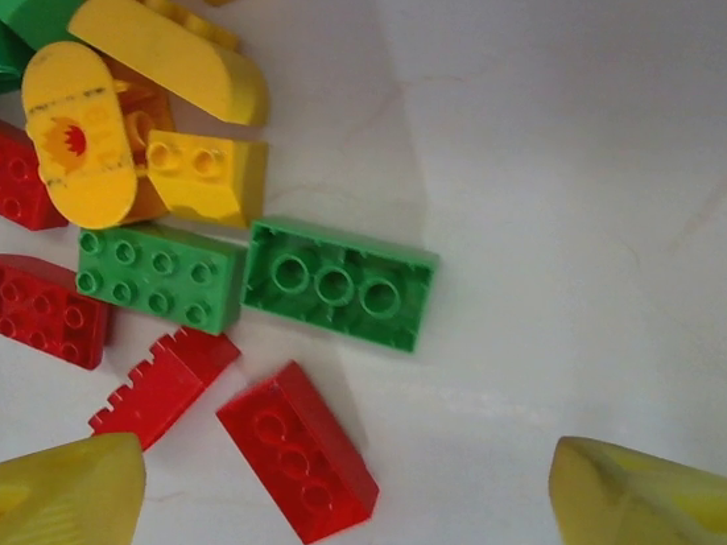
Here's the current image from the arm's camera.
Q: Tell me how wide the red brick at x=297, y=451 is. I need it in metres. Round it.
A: About 0.04 metres, judging by the image.
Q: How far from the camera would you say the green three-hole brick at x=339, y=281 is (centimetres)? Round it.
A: Around 18 centimetres.
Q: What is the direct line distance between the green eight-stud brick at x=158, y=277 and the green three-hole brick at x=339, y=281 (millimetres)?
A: About 70 millimetres.
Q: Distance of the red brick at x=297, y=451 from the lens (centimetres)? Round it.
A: That's 19 centimetres.
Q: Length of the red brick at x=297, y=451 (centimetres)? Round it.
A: Approximately 7 centimetres.
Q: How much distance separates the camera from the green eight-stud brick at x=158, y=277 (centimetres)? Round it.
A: Approximately 19 centimetres.
